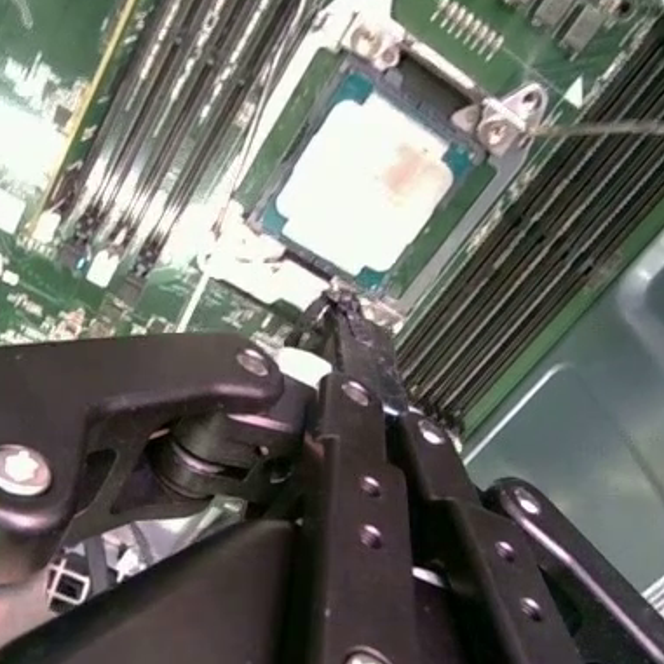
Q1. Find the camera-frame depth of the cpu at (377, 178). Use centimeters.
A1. around 21.0 cm

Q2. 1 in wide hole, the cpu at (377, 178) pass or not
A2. nope

